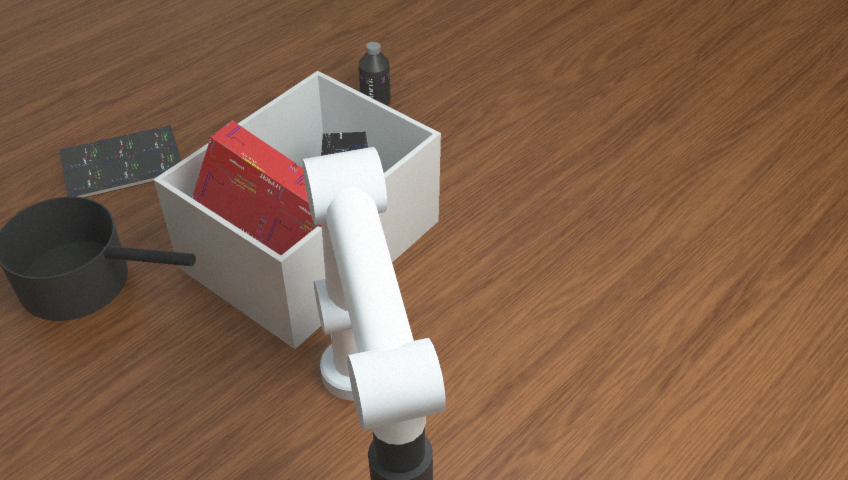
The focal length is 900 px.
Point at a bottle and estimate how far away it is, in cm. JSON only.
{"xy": [375, 74], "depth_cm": 192.4}
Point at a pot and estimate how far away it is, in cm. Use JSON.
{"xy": [67, 248], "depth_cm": 168.8}
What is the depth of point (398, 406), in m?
0.954
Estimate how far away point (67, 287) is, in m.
1.516
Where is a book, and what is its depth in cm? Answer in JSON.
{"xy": [119, 162], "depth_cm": 184.9}
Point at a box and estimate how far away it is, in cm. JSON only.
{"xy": [254, 188], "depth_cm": 144.1}
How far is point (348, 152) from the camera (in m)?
1.124
